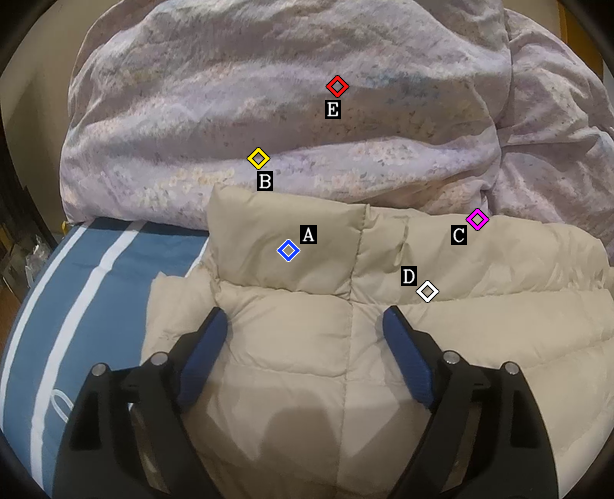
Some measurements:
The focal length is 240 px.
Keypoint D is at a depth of 5 inches.
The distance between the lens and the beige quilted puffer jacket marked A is 5 inches.
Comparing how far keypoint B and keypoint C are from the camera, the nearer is keypoint C.
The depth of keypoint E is 6 inches.
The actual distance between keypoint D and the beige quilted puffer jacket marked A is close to 3 inches.
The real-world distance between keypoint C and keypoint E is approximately 5 inches.
